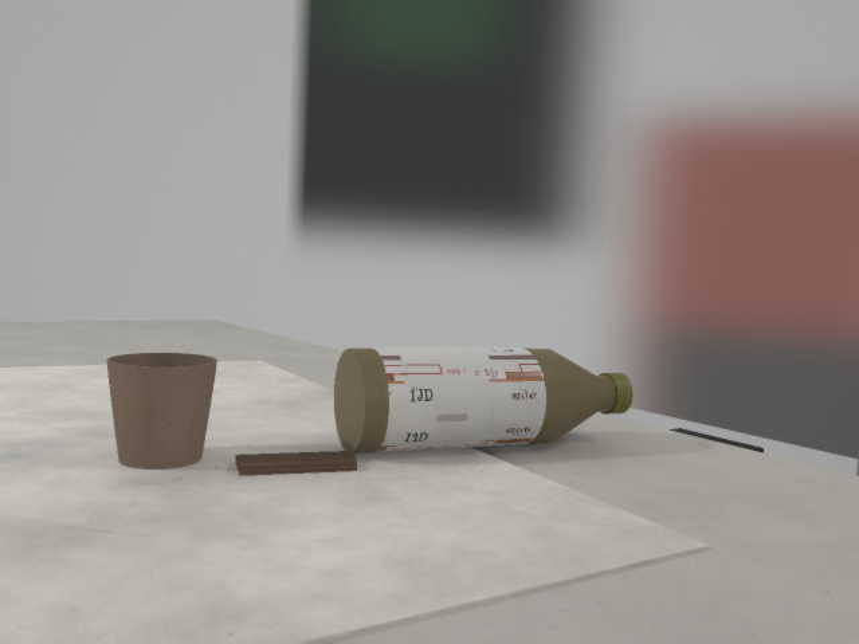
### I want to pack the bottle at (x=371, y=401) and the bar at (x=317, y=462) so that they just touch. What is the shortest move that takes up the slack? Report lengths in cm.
0.4

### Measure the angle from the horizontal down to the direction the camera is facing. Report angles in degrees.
5

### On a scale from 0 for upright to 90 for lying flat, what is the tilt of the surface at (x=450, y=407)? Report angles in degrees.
1

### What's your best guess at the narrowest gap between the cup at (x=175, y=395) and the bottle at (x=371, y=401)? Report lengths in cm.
8.0

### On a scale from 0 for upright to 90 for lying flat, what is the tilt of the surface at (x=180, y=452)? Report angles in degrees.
8

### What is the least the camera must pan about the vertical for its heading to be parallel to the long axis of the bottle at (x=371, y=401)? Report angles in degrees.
67

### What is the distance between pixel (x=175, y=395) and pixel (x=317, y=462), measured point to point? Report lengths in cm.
8.7

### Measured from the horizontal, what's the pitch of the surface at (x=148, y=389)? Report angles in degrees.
83

